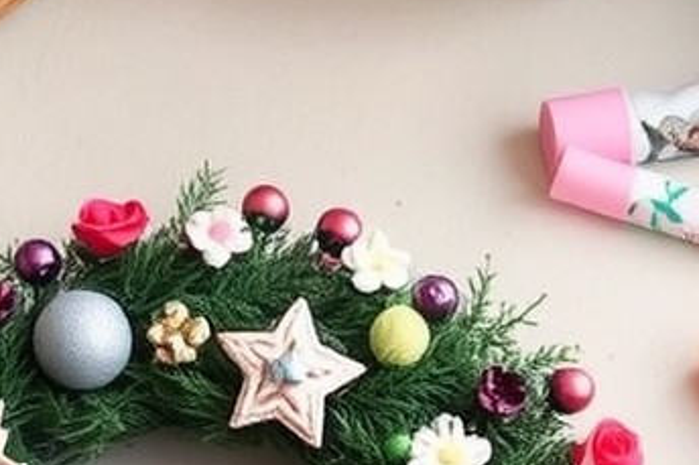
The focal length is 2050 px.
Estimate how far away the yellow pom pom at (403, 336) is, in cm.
70.8
